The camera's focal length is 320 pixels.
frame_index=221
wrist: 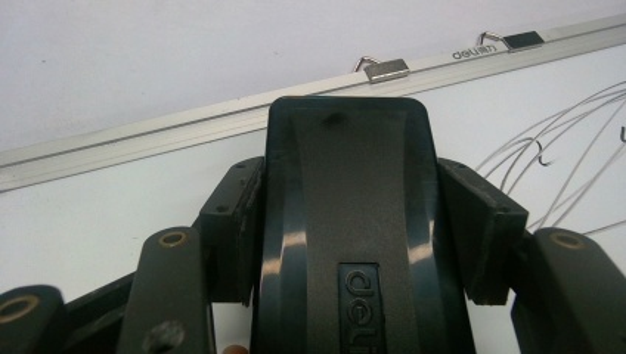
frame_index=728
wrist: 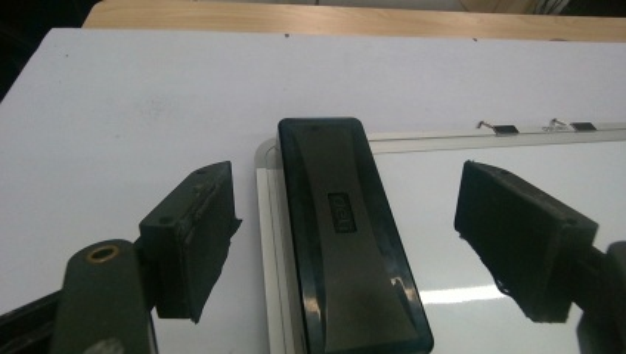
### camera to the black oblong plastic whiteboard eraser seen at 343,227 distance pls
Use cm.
14.3

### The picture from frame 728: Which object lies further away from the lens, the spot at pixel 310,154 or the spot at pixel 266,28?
spot at pixel 266,28

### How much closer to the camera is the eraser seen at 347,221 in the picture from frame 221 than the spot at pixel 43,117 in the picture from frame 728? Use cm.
13.3

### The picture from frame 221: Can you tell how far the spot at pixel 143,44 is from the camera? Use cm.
16.3

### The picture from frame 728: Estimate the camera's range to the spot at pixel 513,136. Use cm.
23.0

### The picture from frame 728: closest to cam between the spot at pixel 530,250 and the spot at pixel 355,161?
spot at pixel 530,250

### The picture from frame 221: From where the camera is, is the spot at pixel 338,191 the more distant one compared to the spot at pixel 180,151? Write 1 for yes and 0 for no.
0

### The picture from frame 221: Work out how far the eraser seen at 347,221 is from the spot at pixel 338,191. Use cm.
0.9

